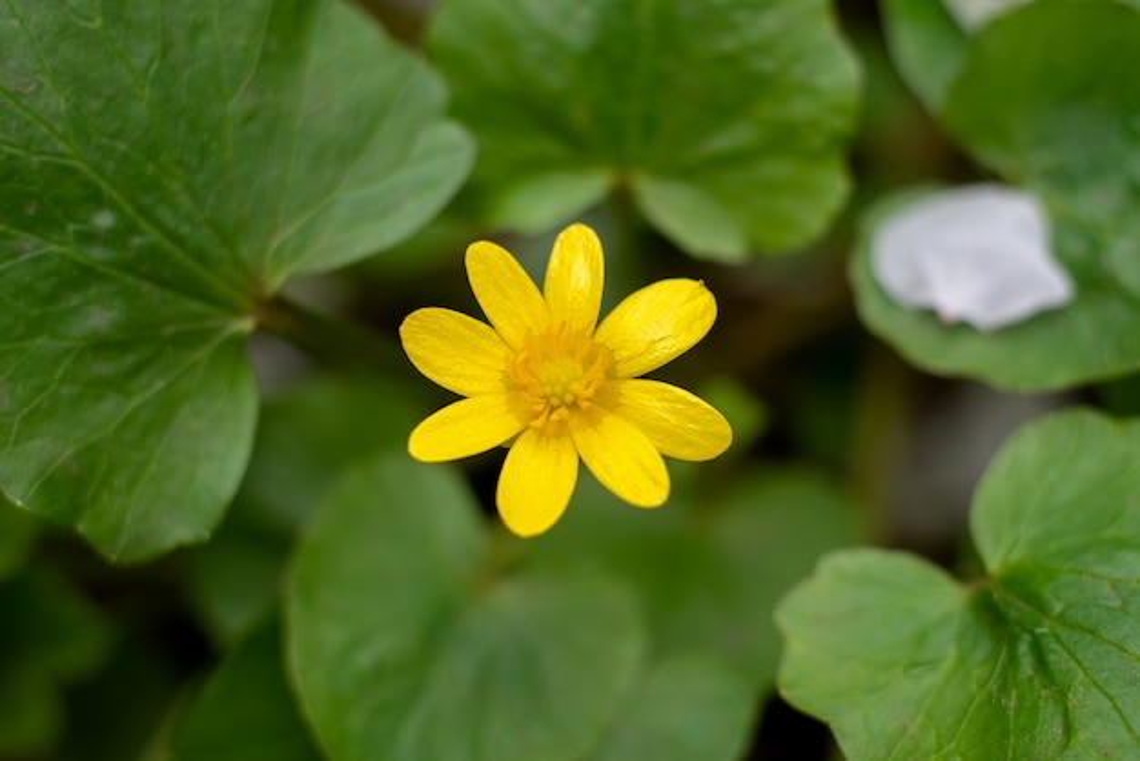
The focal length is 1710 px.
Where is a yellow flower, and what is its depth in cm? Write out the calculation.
Pixel: (565, 381)
Endpoints: (405, 348), (725, 421)
Span in the image = √((725 − 405)² + (421 − 348)²) = 328 px
Actual span ≈ 2.5 cm
Distance = focal length × actual span ÷ span in the image = 1710 × 2.5 ÷ 328 = 13.0 cm
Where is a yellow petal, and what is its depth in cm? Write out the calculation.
Pixel: (669, 417)
Endpoints: (603, 386), (727, 446)
Span in the image = √((727 − 603)² + (446 − 386)²) = 138 px
Actual span ≈ 1.0 cm
Distance = focal length × actual span ÷ span in the image = 1710 × 1.0 ÷ 138 = 12.4 cm
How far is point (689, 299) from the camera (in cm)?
13.0
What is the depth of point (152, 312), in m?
0.147
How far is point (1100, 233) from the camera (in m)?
0.169
